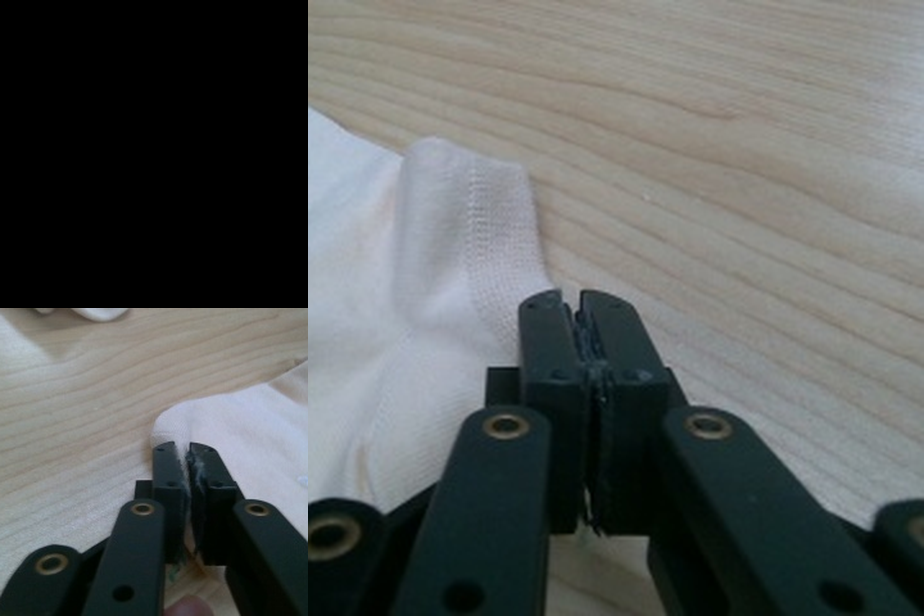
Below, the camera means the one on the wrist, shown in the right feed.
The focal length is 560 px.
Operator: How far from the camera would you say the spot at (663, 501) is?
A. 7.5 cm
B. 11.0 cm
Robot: A
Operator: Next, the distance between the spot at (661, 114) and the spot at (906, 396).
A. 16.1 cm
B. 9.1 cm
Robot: B
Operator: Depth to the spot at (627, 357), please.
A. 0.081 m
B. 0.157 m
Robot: A
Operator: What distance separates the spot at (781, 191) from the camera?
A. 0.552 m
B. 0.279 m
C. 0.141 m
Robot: C
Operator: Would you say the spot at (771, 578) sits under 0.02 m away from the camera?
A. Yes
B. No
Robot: B
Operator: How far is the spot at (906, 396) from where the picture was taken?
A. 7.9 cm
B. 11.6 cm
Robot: B
